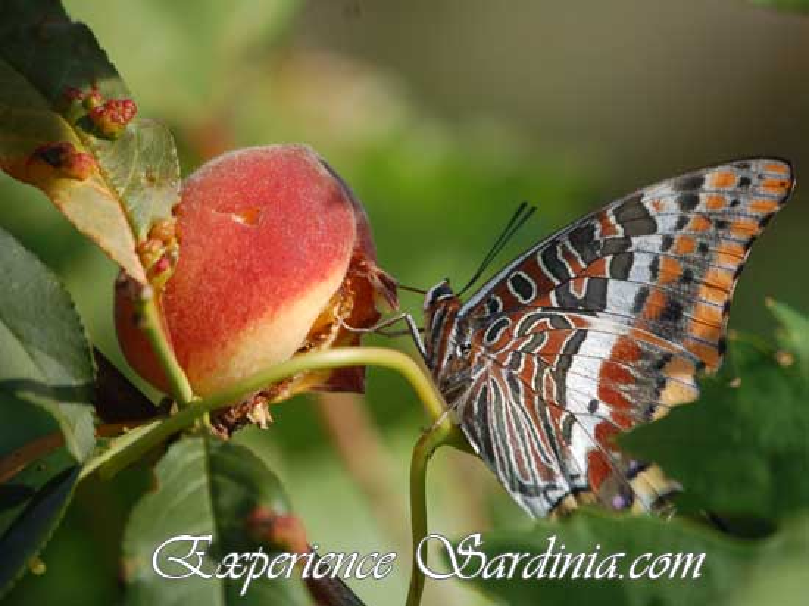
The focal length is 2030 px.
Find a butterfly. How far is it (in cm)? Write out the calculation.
Pixel: (599, 334)
Endpoints: (481, 458), (767, 158)
Size in the image = sqrt((767 - 481)^2 + (458 - 158)^2) = 414 px
Actual size ≈ 5.0 cm
Depth = focal length * actual size / size in the image = 2030 * 5.0 / 414 = 24.5 cm
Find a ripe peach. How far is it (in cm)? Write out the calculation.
Pixel: (264, 272)
Endpoints: (161, 387), (340, 181)
Size in the image = sqrt((340 - 161)^2 + (387 - 181)^2) = 273 px
Actual size ≈ 3.0 cm
Depth = focal length * actual size / size in the image = 2030 * 3.0 / 273 = 22.3 cm
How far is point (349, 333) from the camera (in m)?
0.231
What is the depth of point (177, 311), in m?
0.217
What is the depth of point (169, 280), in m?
0.218
